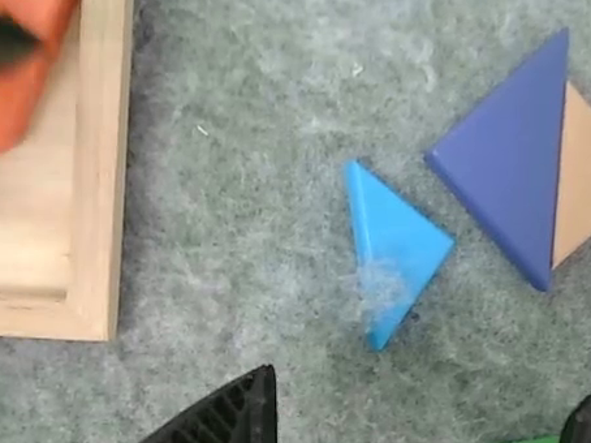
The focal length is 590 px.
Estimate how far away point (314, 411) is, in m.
0.156
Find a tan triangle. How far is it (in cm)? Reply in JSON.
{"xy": [590, 175], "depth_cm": 14.9}
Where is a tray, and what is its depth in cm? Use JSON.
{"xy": [103, 175], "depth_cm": 14.0}
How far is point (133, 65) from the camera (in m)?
0.148
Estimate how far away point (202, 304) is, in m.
0.152
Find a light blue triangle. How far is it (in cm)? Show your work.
Location: (389, 246)
Edges: (356, 256), (453, 243)
Apparent span = sqrt((453 - 356)^2 + (256 - 243)^2) = 98 px
Physical span: about 2.5 cm
Distance = focal length * physical span / apparent span = 590 * 2.5 / 98 = 15.1 cm
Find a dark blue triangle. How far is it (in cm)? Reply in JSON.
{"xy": [514, 154], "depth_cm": 14.8}
